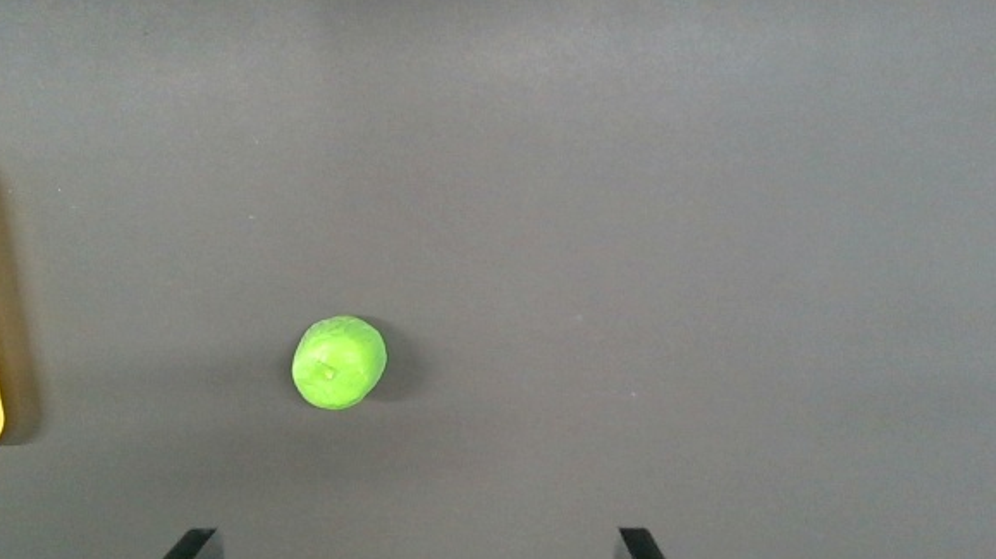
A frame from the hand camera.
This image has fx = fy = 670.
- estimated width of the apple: 7 cm.
